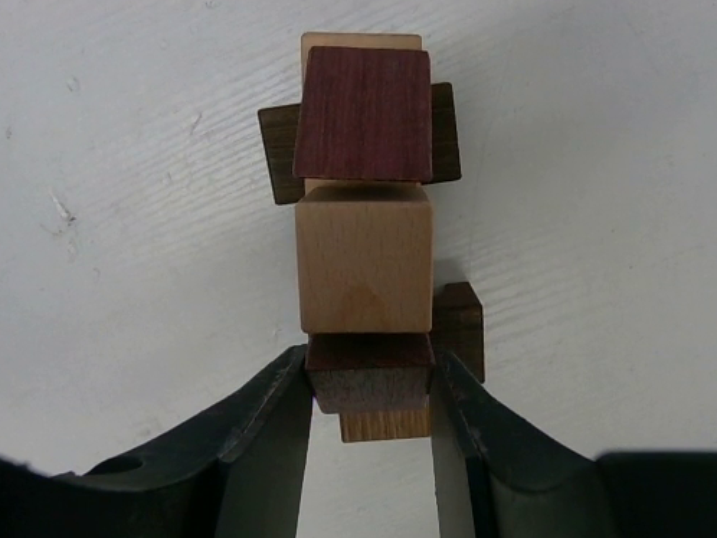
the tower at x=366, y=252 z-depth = 4.8in
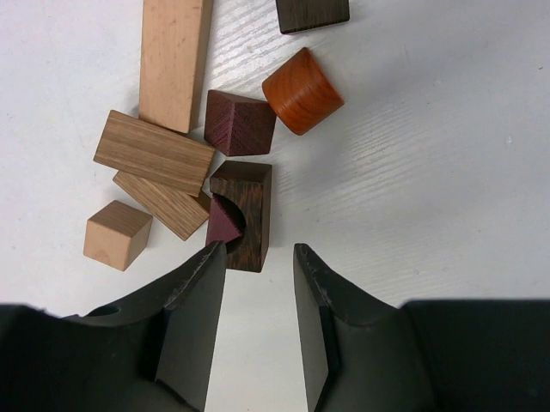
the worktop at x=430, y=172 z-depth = 7.4in
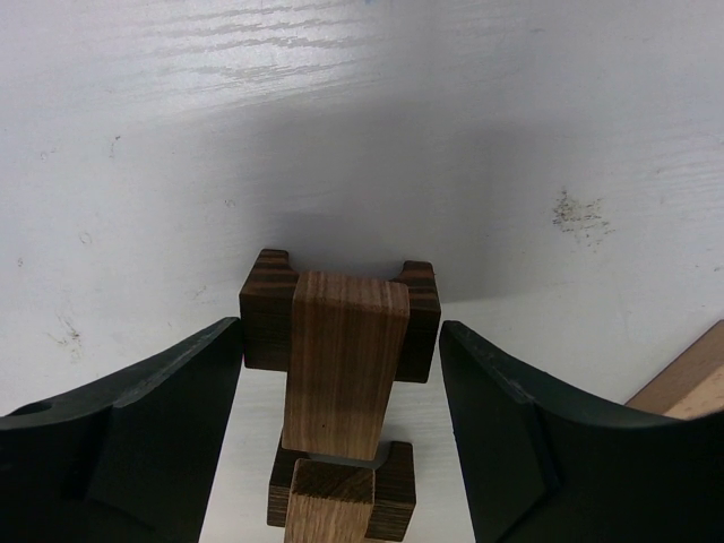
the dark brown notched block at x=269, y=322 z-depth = 5.2in
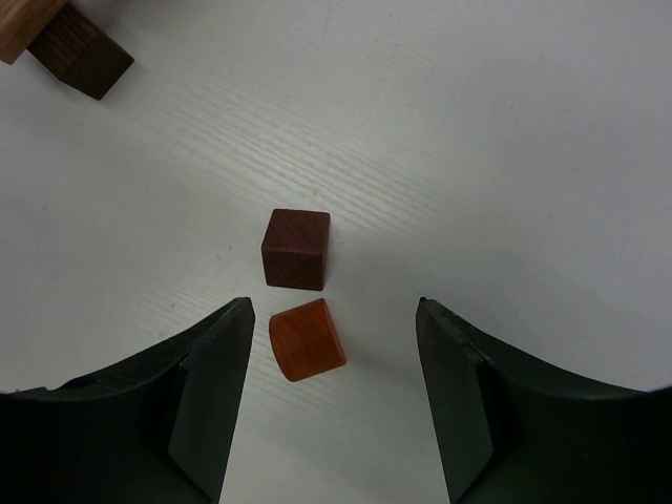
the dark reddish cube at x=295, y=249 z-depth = 7.6in
